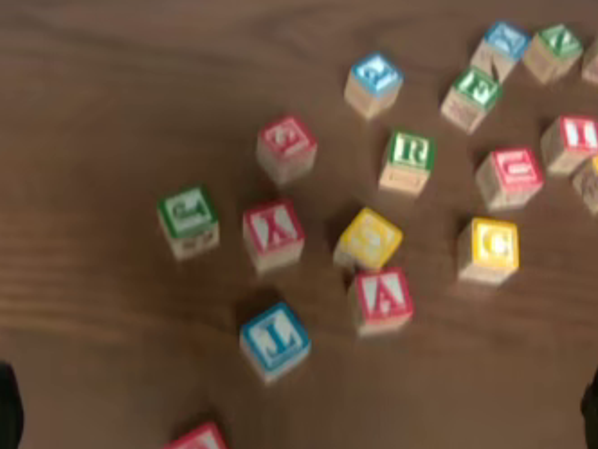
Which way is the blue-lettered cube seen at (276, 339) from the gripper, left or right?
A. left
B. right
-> A.
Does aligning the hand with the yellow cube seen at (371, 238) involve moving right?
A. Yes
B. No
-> A.
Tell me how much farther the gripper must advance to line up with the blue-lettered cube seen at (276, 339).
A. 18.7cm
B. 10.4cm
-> A.
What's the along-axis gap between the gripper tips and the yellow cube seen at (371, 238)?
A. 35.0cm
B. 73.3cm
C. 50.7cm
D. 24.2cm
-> D.
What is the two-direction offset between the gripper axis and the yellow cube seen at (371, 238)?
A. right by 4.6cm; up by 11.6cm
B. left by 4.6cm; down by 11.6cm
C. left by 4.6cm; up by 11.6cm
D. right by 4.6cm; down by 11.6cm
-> D.
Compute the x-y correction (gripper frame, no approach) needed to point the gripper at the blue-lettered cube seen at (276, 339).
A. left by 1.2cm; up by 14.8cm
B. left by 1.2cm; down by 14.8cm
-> B.
